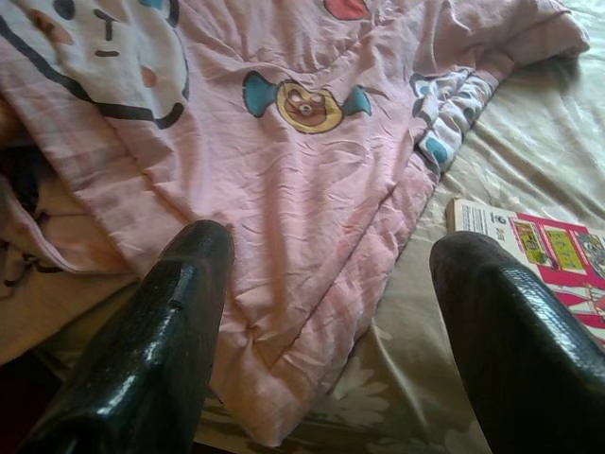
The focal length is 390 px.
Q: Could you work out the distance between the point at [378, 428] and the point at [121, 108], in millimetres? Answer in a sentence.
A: The point at [378, 428] and the point at [121, 108] sit about 326 millimetres from each other.
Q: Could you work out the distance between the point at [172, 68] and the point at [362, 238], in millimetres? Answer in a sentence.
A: The point at [172, 68] and the point at [362, 238] sit about 232 millimetres from each other.
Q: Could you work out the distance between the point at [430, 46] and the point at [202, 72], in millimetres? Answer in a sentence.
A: The point at [430, 46] and the point at [202, 72] sit about 308 millimetres from each other.
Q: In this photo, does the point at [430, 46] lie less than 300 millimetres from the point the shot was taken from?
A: no
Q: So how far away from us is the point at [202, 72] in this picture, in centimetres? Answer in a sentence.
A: The point at [202, 72] lies at roughly 38.6 centimetres from the camera.
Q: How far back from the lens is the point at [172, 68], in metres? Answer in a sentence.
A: The distance from the camera to the point at [172, 68] is 0.347 metres.
